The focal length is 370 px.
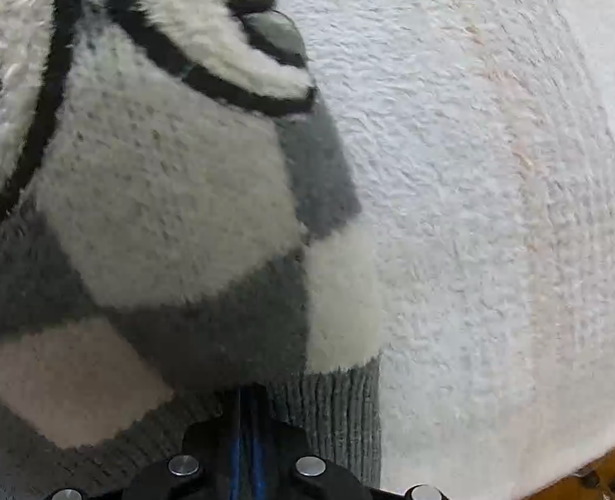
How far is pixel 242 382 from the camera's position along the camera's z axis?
109mm

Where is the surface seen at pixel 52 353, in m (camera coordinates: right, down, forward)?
(-0.078, 0.031, 0.093)

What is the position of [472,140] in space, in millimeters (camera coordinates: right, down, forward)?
(55, -37, 110)

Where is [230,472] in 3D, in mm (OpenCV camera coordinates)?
(-16, 50, 71)

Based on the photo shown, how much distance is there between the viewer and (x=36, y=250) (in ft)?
0.273

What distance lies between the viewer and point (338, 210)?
0.346 ft

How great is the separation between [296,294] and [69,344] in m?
0.071

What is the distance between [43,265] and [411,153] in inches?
4.40

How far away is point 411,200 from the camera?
11.2cm

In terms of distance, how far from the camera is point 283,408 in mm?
114

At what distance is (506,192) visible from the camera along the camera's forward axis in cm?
11.7

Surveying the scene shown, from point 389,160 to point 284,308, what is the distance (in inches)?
2.11

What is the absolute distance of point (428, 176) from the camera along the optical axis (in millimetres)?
111

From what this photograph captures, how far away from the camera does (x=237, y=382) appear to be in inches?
4.26

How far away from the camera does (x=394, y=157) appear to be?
0.107 m

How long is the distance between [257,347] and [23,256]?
75 mm

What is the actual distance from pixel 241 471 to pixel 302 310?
0.162 feet

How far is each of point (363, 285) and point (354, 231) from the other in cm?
1.8
